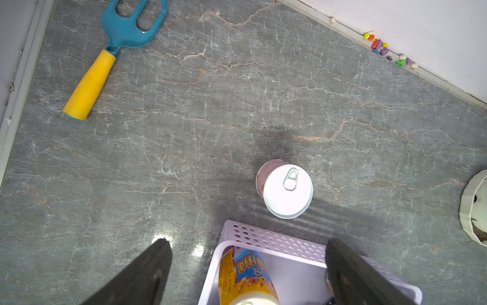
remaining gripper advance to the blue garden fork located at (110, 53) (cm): 22
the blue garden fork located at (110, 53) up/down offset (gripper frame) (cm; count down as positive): -9
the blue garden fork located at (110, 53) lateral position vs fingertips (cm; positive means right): -20
